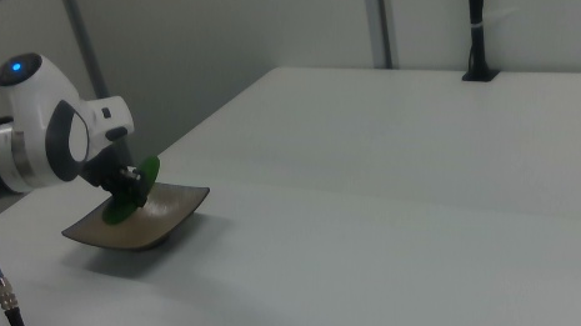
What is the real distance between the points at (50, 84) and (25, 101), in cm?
4.4
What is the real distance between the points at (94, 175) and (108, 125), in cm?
10.0
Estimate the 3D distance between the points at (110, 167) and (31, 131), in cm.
20.7
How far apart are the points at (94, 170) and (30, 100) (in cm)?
19.6
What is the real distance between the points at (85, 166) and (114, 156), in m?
0.050
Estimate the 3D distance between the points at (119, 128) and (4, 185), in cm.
19.5
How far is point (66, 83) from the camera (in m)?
1.073
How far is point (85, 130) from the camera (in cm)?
107.4
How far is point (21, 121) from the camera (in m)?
1.012
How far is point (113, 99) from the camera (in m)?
1.173
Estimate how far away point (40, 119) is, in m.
1.014
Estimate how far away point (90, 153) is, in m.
1.151
